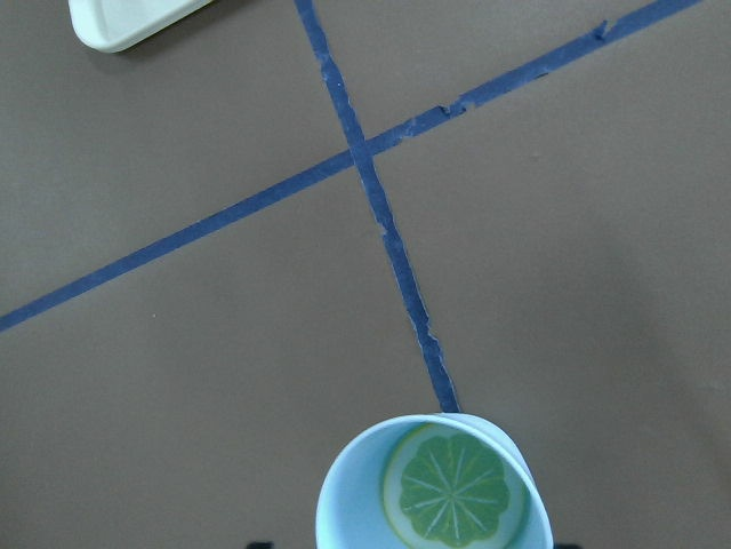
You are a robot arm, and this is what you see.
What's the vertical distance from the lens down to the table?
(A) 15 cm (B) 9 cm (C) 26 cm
C

